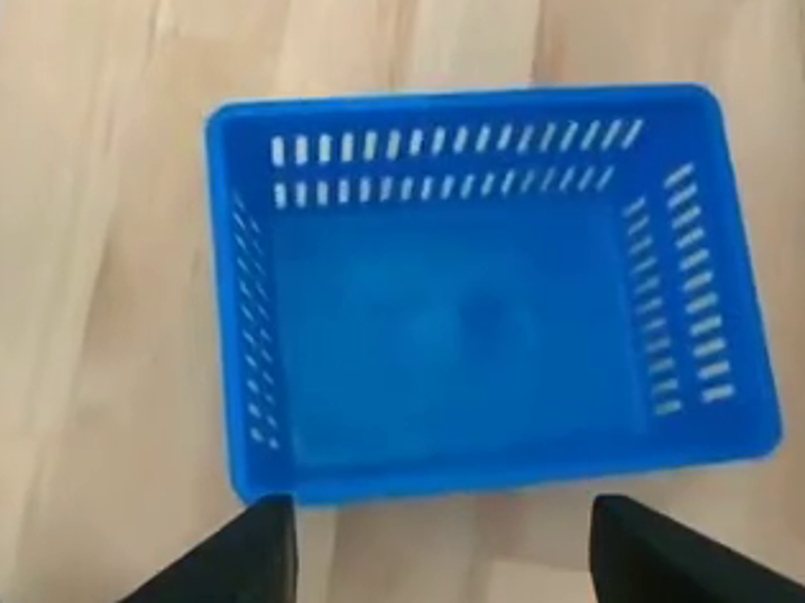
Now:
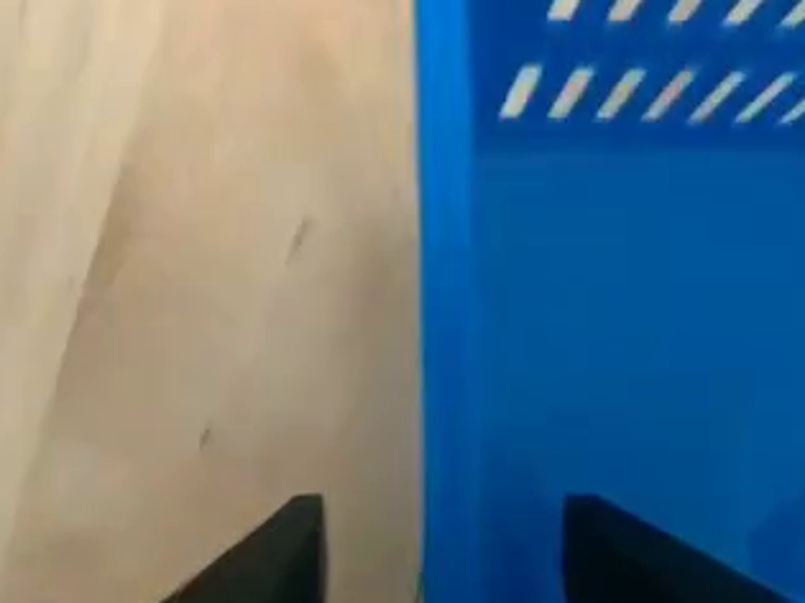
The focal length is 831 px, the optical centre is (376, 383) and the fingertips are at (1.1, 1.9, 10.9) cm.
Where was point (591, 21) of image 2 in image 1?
[291, 165]
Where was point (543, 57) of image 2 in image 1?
[281, 180]
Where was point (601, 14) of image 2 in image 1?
[293, 162]
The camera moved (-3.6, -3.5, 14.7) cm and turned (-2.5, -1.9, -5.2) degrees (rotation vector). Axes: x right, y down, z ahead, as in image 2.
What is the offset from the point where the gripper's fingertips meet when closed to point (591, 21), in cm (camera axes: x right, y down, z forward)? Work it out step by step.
Same point in image 1: (291, 165)
Lens distortion: small
Corrected for the turn = (291, 165) rotated by (2.5, 1.9, 5.2) degrees = (340, 121)
Parallax in x = 340 - 591 = -251 px
Pixels from centre = 340 - 376 = -36 px
Depth = (focal length × move right - pixels from centre × move ahead) / parallax = (831 × (-3.6) - (-36) × 14.7) / (-251) = (-2991.6 - (-529.2)) / (-251) = -2462.4 / (-251) = 9.8 cm
Right of the camera = (x - centre x) × depth / focal length = (591 - 376) × 9.8 / 831 = 2.5 cm
Down from the camera = (y - centre y) × depth / focal length = (21 - 383) × 9.8 / 831 = -4.3 cm
From the fingertips = (right, down, depth) - fingertips = (2.5, -4.3, 9.8) - (1.1, 1.9, 10.9) = (1.4, -6.2, -1.1) cm
Between the fingers? no
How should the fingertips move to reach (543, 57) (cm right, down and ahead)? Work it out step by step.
Same point in image 1: (281, 180)
Lens distortion: small
Corrected for the turn = (281, 180) rotated by (2.5, 1.9, 5.2) degrees = (328, 135)
Parallax in x = 328 - 543 = -215 px
Pixels from centre = 328 - 376 = -48 px
Depth = (focal length × move right - pixels from centre × move ahead) / parallax = (831 × (-3.6) - (-48) × 14.7) / (-215) = (-2991.6 - (-705.6)) / (-215) = -2286 / (-215) = 10.6 cm
Right of the camera = (x - centre x) × depth / focal length = (543 - 376) × 10.6 / 831 = 2.1 cm
Down from the camera = (y - centre y) × depth / focal length = (57 - 383) × 10.6 / 831 = -4.2 cm
From the fingertips = (right, down, depth) - fingertips = (2.1, -4.2, 10.6) - (1.1, 1.9, 10.9) = (1.0, -6.1, -0.3) cm
Between the fingers? no
